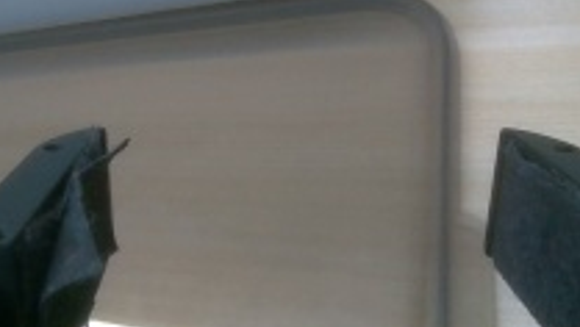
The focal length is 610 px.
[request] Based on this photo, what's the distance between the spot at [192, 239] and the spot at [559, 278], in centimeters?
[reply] 12.8 centimetres
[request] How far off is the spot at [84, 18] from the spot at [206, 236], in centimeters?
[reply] 14.6 centimetres
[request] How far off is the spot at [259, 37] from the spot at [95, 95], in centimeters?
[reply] 7.4 centimetres
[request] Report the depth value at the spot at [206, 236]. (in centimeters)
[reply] 19.4 centimetres
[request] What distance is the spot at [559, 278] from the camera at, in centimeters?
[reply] 8.8 centimetres
